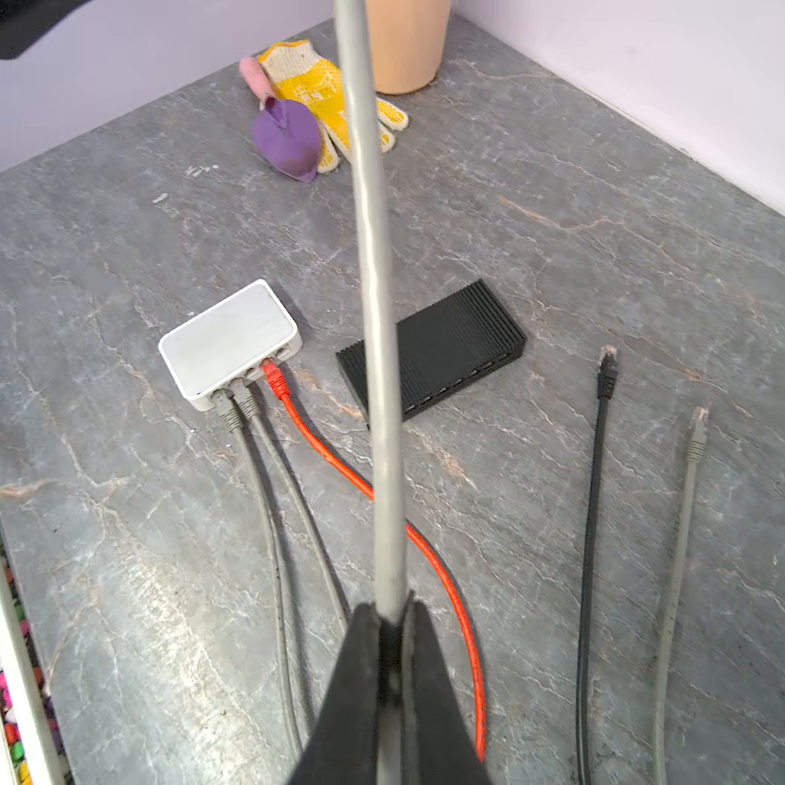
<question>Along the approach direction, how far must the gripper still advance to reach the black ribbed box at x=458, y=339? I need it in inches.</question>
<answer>approx. 10.4 inches</answer>
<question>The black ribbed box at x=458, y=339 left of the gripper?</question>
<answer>no</answer>
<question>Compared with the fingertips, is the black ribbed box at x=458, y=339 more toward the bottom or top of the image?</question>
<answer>top</answer>
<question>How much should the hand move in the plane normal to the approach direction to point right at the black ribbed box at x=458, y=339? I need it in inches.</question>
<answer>right by 2.5 inches; down by 1.8 inches</answer>
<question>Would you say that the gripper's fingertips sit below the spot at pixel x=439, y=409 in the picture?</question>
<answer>yes</answer>
